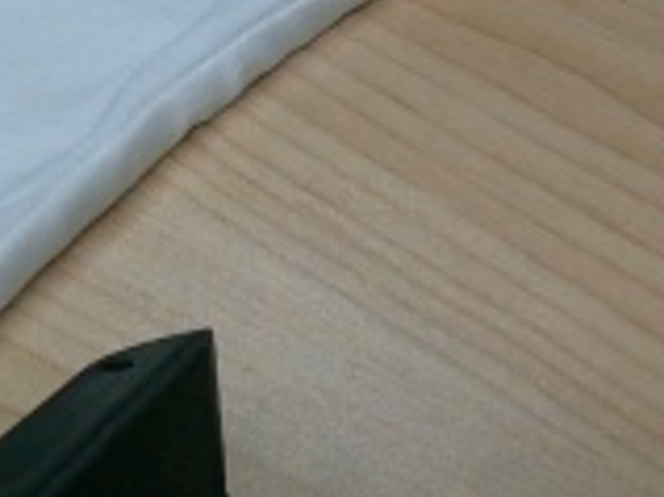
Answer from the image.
Query: Depth to the surface at (290, 68), please. Use centimeters. Return JSON.
Result: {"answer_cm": 17.0}
Query: Depth to the surface at (56, 123), please. Use centimeters. Return JSON.
Result: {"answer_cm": 15.6}
Query: What is the direct line distance between the surface at (657, 361) and the surface at (636, 185), in centimeters? Return JSON.
Result: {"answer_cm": 3.6}
Query: Identify whichever of the surface at (244, 432) and the surface at (636, 185) lies farther from the camera. Return JSON.
Result: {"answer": "surface at (636, 185)"}
Query: Is the surface at (315, 373) less than 9.7 cm from the camera? Return JSON.
Result: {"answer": false}
Query: Tell me the distance from the viewpoint to the surface at (657, 361). Use centimeters. Return JSON.
Result: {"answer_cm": 12.7}
